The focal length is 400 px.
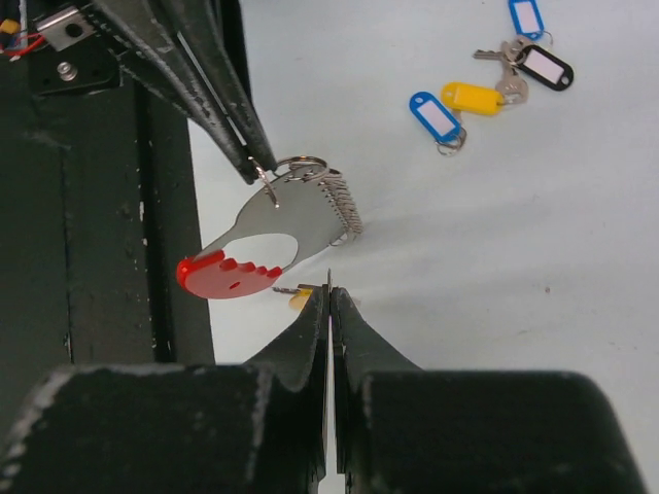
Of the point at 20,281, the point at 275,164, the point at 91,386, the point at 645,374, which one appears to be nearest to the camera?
the point at 91,386

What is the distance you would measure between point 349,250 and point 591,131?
21.2cm

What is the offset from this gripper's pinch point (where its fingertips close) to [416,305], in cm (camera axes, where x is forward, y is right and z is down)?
(14.3, 6.1, 2.4)

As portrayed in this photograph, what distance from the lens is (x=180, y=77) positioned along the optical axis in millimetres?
119

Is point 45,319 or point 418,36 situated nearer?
point 45,319

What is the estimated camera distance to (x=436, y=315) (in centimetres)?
29.1

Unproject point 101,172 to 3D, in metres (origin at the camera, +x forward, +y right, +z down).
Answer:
(0.314, -0.183, -0.061)

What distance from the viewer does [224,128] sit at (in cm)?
12.8

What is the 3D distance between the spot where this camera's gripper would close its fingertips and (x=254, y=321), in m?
0.160

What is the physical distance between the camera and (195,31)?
0.115m

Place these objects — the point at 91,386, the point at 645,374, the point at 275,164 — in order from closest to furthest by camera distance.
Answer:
the point at 91,386
the point at 275,164
the point at 645,374

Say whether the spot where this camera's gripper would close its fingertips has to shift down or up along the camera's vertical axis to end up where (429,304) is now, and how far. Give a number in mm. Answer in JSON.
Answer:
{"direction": "down", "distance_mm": 23}

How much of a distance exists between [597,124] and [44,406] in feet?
1.244

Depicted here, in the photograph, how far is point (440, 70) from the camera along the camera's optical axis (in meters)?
0.324

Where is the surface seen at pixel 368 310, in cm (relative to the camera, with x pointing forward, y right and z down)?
(29.3, 2.5, 4.4)

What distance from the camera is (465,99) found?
31.3cm

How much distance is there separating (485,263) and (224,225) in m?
0.197

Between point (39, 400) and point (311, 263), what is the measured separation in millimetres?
266

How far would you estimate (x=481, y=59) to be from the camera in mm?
324

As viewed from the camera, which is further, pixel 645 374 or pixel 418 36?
pixel 418 36

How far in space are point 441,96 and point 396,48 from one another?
0.181 feet

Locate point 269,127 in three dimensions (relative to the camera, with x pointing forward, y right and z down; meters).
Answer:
(0.320, -0.052, -0.097)

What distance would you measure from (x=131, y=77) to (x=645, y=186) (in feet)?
1.361

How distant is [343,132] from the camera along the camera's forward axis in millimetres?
317

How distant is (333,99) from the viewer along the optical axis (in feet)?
1.058

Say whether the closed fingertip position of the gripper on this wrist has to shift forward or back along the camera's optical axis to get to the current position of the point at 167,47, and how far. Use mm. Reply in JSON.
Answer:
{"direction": "back", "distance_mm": 35}

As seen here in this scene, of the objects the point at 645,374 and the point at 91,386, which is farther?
the point at 645,374
